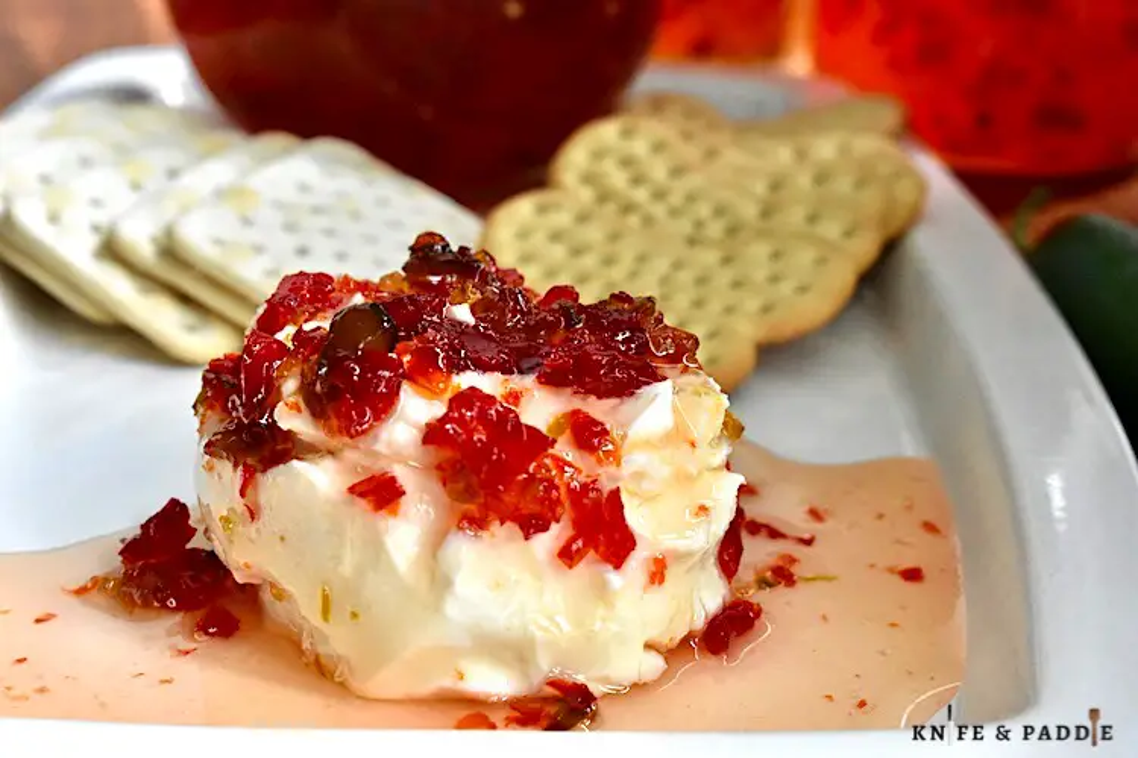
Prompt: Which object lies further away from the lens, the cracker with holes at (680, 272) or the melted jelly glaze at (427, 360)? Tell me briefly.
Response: The cracker with holes is farther.

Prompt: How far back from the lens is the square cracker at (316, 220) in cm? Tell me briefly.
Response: I'd say 32.6 centimetres.

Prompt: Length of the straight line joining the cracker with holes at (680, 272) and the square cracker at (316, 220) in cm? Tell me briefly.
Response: My estimate is 6.0 centimetres.

